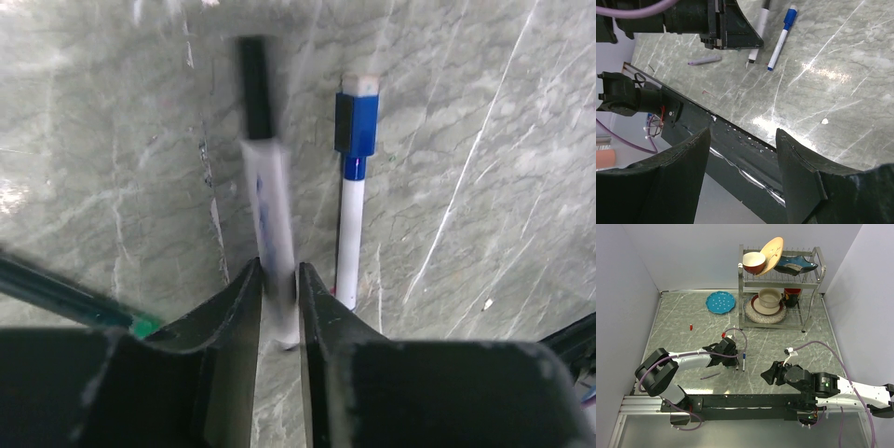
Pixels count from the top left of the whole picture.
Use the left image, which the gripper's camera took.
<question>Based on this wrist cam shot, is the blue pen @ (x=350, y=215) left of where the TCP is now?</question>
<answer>Nope.</answer>
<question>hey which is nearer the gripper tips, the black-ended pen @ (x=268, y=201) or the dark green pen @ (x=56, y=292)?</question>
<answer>The black-ended pen.</answer>
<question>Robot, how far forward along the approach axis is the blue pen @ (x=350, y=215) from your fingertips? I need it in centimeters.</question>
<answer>About 2.1 centimeters.</answer>
